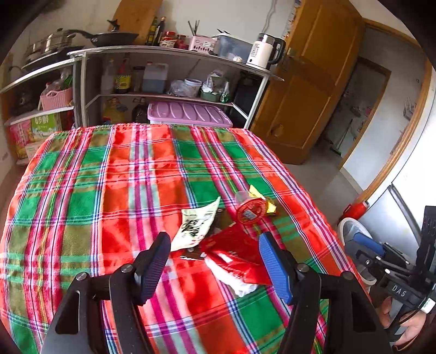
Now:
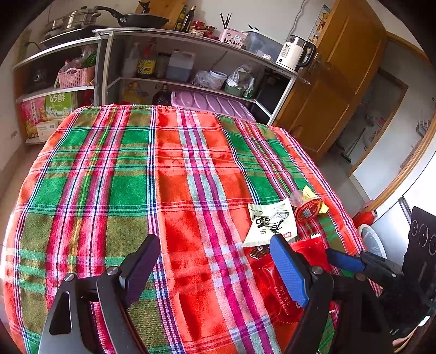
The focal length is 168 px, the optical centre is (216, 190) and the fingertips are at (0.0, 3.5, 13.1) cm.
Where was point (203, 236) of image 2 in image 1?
[132, 240]
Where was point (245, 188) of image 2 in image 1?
[182, 194]
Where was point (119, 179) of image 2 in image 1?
[76, 195]
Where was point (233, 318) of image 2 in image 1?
[153, 315]
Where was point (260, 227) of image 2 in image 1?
[183, 231]
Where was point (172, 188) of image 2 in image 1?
[114, 199]
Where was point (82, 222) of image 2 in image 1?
[48, 231]
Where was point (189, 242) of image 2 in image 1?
[120, 244]
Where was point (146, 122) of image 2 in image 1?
[104, 141]
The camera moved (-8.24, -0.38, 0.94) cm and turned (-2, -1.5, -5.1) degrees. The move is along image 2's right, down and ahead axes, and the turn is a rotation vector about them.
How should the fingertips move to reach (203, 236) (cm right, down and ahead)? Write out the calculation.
Same point in image 1: (132, 240)
Lens distortion: too large to triangulate
Estimated depth ≈ 16.3 cm
Right of the camera ≈ -1.3 cm
Down from the camera ≈ 4.7 cm
Offset = (right, down, depth) − fingertips = (-1.3, 4.7, 16.3) − (0.0, 3.5, 13.1) = (-1.3, 1.2, 3.2) cm
Would the fingertips close on that exact spot? no
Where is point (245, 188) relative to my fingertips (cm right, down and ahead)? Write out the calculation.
Same point in image 1: (182, 194)
Lens distortion: small
With the camera's turn undone = (182, 194) rotated by (2, 1.5, 5.1) degrees = (187, 185)
Parallax in x = 187 − 245 = -58 px
Pixels from centre = 187 − 216 = -29 px
Depth = (focal length × move right − pixels from centre × move ahead) ÷ parallax = (168 × (-8.24) − (-29) × 0.94) ÷ (-58) = (-1384.32 − (-27.26)) ÷ (-58) = -1357.06 ÷ (-58) = 23.4 cm
Right of the camera = (x − centre x) × depth ÷ focal length = (245 − 216) × 23.4 ÷ 168 = 4.0 cm
Down from the camera = (y − centre y) × depth ÷ focal length = (188 − 190) × 23.4 ÷ 168 = -0.3 cm
Offset = (right, down, depth) − fingertips = (4.0, -0.3, 23.4) − (0.0, 3.5, 13.1) = (4.0, -3.8, 10.3) cm
Would the fingertips close on that exact spot? no
